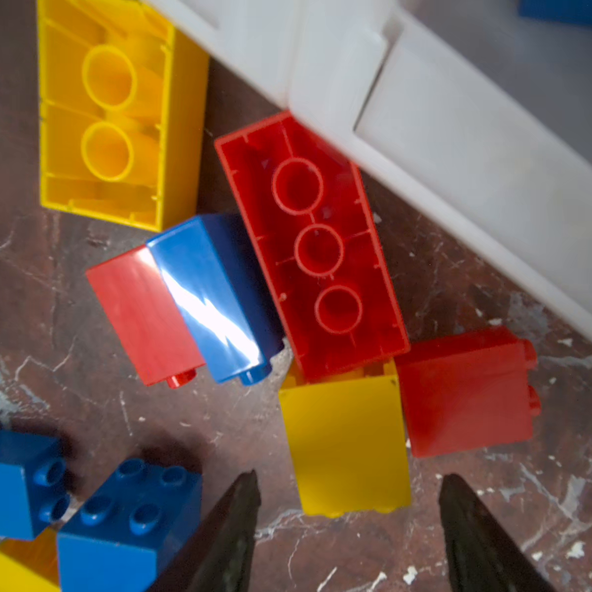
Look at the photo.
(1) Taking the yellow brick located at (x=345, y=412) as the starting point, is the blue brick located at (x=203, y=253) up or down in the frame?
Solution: up
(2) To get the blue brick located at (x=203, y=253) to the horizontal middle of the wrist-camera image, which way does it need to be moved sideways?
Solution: right
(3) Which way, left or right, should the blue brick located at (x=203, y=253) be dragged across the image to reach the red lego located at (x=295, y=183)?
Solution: right
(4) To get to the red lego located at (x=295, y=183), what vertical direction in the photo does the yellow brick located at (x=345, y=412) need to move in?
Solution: up
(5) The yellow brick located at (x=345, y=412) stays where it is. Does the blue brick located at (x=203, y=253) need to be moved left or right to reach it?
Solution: right
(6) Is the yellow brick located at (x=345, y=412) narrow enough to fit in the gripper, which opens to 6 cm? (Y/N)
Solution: Y
